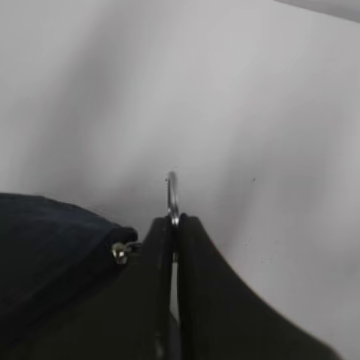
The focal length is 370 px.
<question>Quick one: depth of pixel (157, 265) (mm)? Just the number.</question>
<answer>88</answer>
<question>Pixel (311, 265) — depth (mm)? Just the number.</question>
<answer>238</answer>
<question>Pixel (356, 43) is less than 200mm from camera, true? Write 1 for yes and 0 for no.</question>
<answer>0</answer>
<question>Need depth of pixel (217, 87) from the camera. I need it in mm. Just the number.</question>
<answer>279</answer>
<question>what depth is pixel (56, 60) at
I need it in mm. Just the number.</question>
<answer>300</answer>
